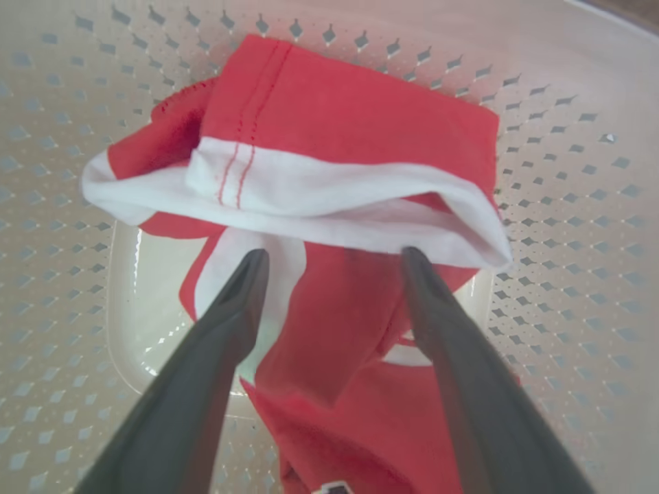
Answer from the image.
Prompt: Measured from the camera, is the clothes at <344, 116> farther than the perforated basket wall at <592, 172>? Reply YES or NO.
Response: NO.

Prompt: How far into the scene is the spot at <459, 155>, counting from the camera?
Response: 12.6 centimeters.

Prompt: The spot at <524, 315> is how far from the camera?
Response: 21.1 centimeters.

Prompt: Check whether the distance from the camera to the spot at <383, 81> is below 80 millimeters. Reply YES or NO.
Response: NO.

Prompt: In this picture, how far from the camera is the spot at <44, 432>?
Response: 15.7 centimeters.

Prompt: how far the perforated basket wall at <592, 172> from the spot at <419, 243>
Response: 10.8 centimeters.

